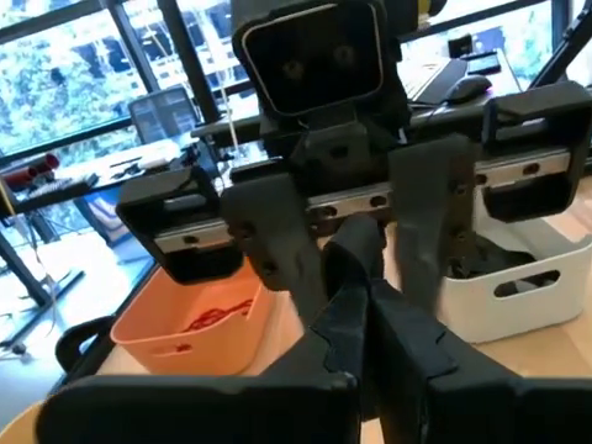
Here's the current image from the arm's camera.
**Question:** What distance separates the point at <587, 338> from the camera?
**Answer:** I'd say 32.1 centimeters.

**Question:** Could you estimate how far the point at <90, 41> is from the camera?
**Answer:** It's about 311.9 centimeters away.

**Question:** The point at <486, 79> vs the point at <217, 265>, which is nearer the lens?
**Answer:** Should be the point at <217, 265>.

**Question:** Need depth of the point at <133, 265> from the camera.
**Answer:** Roughly 303.2 centimeters from the viewpoint.

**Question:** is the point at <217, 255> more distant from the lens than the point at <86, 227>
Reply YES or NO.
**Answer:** NO

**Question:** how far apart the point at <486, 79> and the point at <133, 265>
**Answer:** About 279.8 centimeters.

